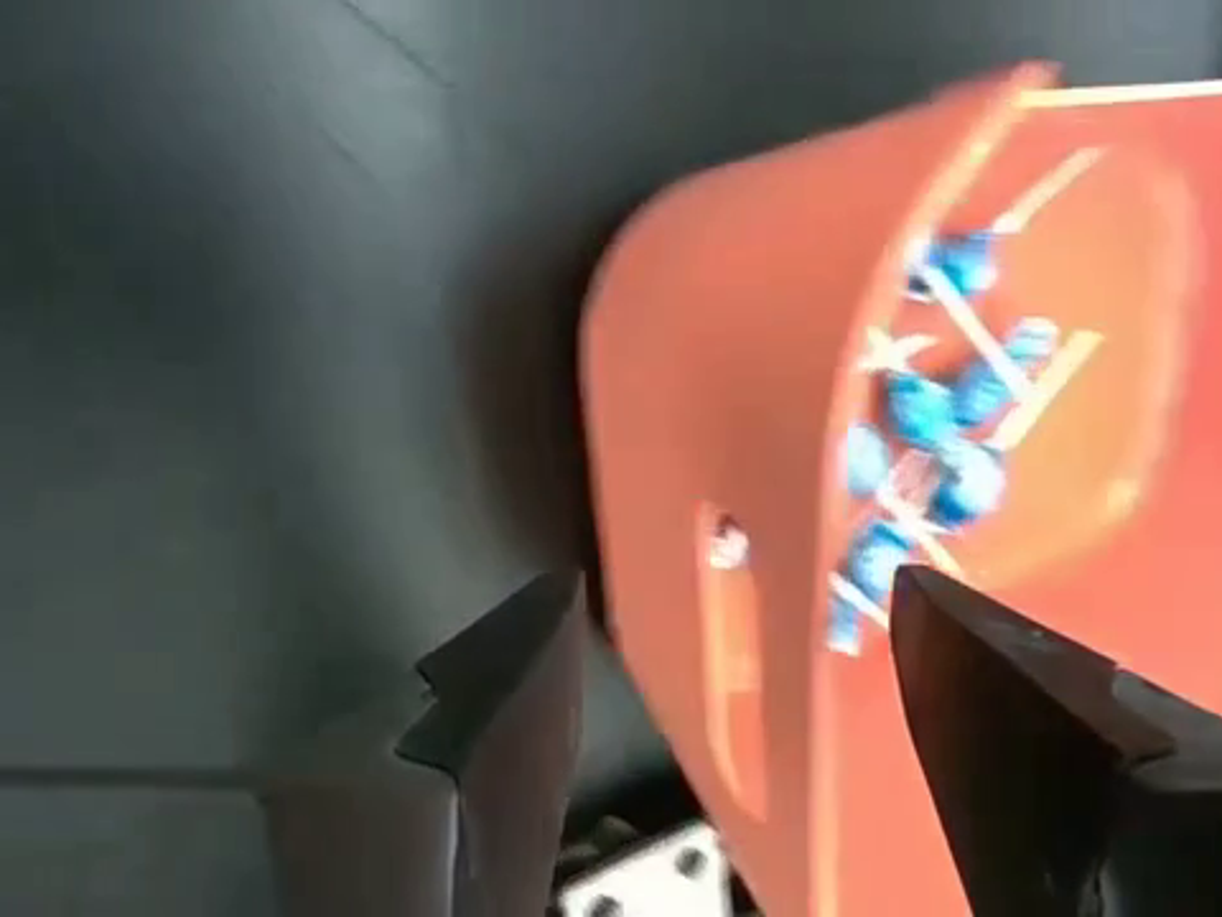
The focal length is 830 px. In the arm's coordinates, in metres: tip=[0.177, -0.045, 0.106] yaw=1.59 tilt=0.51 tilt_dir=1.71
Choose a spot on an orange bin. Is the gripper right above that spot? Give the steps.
Orange bin: pixel (696, 406)
Going straight down, the gripper lands at: (484, 424)
Offset right in the image ≈ 0.015 m
Offset up in the image ≈ 0.018 m
Image right, in the arm's axes = (cos(yaw), sin(yaw)) = (cos(1.59), sin(1.59)) = (-0.019, 1.000)
Image up, in the arm's axes = (-sin(yaw), cos(yaw)) = (-1.000, -0.019)
Move = offset right · image right + offset up · image up = 0.015 · (-0.019, 1.000) + 0.018 · (-1.000, -0.019) = (-0.018, 0.015) m
Target = tip + move = (0.177, -0.045) + (-0.018, 0.015) = (0.159, -0.030) m
Length of the move = √((-0.018)² + 0.015²) = 0.023 m
Lined up (within 0.02 m)? 0.023 ≥ 0.02, so no
